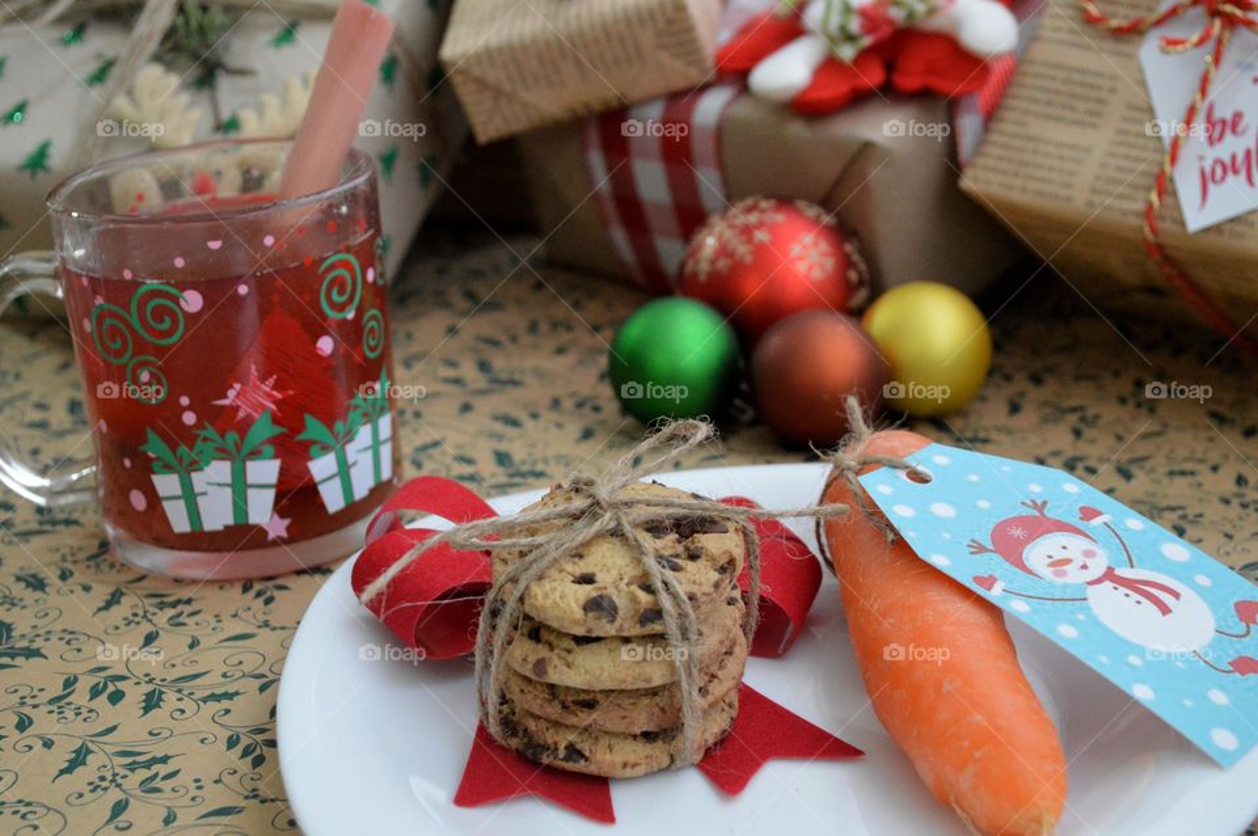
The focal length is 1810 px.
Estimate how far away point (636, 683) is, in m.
0.39
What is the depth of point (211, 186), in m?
0.50
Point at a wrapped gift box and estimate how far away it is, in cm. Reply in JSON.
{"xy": [789, 160], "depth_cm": 61.5}
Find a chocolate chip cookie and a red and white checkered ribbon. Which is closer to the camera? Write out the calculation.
Chocolate chip cookie: at (620, 571), depth ~ 39.0 cm
Red and white checkered ribbon: at (659, 178), depth ~ 65.7 cm
Comparison: 39.0 < 65.7
Closer: chocolate chip cookie
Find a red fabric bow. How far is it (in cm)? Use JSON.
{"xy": [454, 623], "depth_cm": 43.2}
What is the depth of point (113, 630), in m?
0.48
